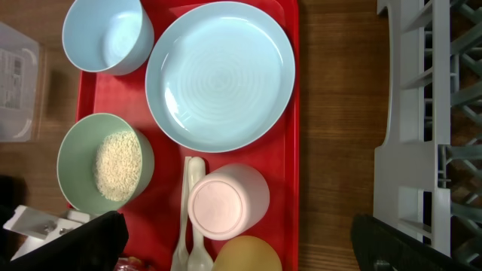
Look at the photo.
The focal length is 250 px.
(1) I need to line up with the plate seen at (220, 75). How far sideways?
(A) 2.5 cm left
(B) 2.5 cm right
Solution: A
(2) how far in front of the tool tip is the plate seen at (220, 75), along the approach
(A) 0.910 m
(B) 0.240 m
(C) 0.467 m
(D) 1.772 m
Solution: B
